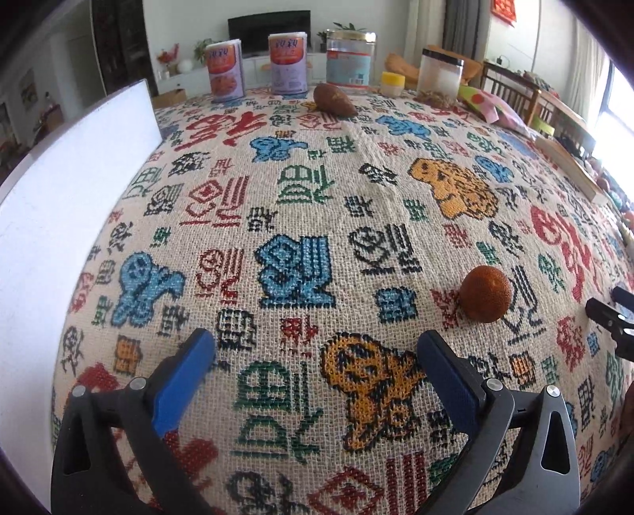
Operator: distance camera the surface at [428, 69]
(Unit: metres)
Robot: 0.319 m
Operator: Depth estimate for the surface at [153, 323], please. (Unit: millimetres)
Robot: 116 mm
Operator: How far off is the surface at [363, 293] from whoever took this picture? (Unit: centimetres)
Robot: 13.0 cm
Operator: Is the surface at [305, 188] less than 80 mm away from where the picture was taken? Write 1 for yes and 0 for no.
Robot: 0
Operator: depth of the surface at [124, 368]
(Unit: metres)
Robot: 0.098 m
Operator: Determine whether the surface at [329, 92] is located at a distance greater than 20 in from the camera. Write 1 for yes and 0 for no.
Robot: 0
